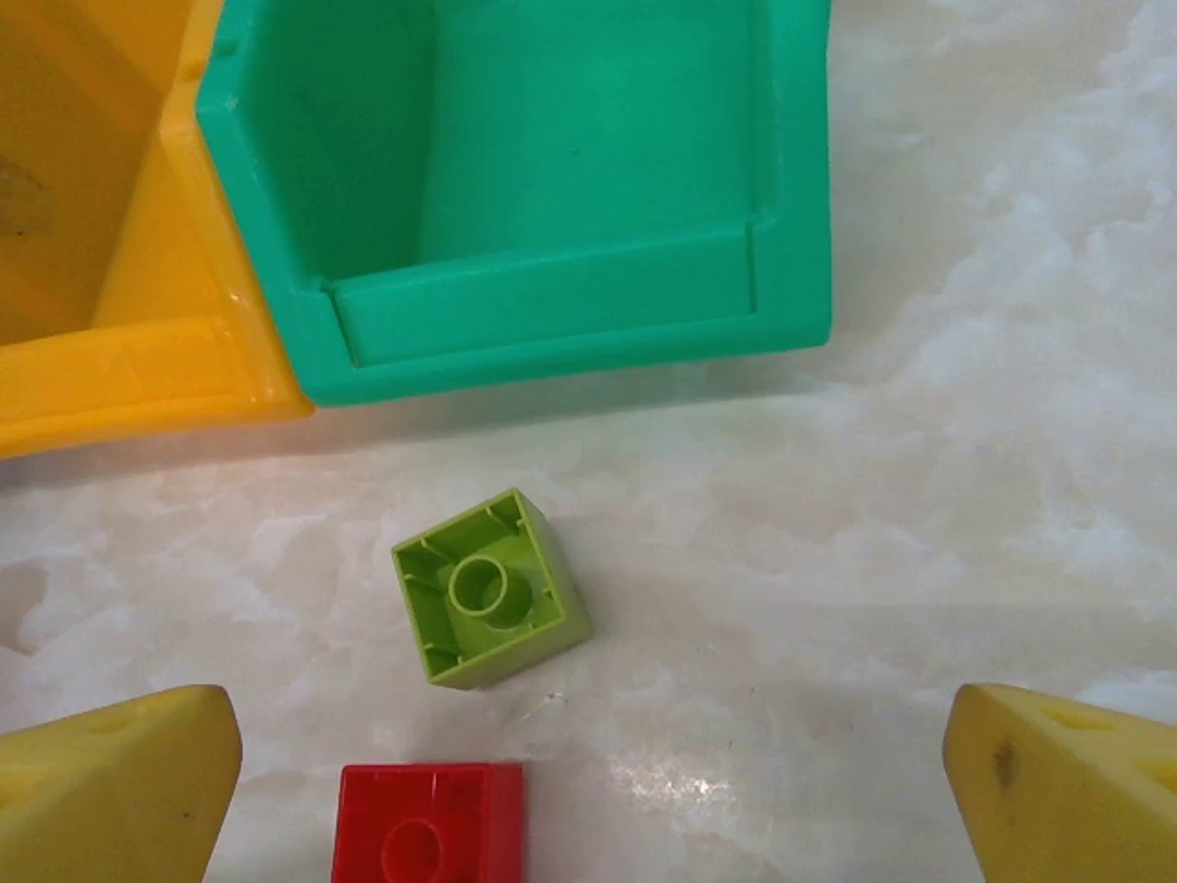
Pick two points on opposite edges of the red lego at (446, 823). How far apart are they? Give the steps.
Actual span ≈ 3.7 cm
Edges: (337, 823), (525, 823)
Apparent span = 525 - 337 = 188 px
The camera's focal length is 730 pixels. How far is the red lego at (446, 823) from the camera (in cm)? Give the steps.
Distance from the camera = focal length · actual span / apparent span = 730 · 3.7 / 188 = 14.4 cm
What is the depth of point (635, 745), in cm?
15.3
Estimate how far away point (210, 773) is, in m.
0.087
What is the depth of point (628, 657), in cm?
16.1
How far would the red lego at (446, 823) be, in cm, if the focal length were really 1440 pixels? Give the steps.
Distance from the camera = focal length · actual span / apparent span = 1440 · 3.7 / 188 = 28.3 cm
